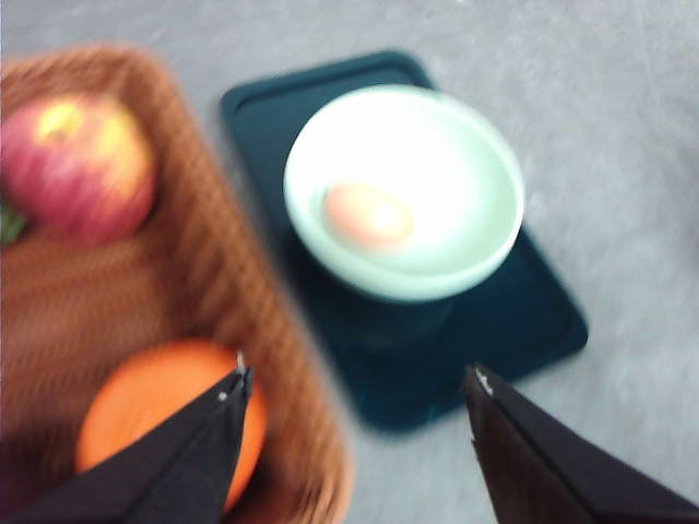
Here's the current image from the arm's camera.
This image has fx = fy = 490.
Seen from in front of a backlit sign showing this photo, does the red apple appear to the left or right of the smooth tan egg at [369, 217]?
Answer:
Left
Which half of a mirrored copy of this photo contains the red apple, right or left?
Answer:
Right
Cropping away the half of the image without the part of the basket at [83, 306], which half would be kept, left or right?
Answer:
Left
